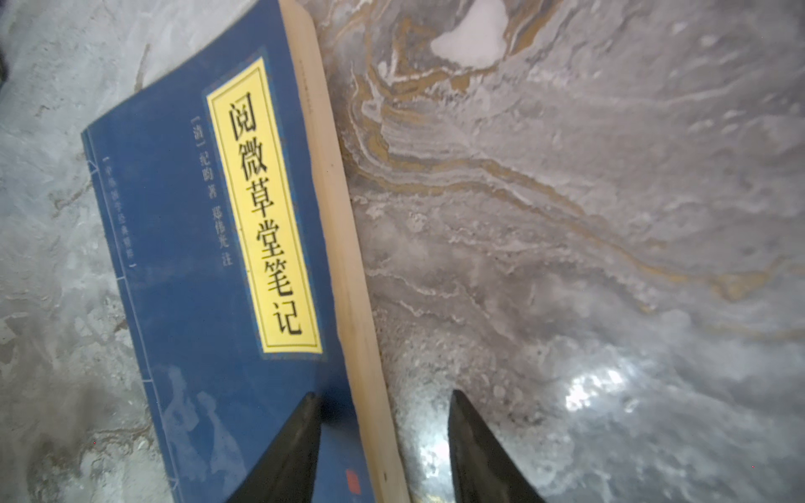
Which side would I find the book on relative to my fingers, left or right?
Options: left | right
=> left
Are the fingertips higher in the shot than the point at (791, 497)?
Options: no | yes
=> yes
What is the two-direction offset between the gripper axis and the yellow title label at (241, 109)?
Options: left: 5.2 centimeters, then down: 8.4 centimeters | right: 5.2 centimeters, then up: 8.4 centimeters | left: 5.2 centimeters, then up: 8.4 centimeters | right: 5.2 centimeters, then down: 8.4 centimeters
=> left: 5.2 centimeters, then up: 8.4 centimeters
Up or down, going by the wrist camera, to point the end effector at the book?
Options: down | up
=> up
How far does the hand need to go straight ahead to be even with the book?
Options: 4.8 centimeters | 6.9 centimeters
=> 4.8 centimeters
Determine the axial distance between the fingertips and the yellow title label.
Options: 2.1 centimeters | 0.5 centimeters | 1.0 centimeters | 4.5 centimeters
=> 4.5 centimeters
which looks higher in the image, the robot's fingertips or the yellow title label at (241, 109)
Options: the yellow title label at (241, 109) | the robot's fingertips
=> the yellow title label at (241, 109)
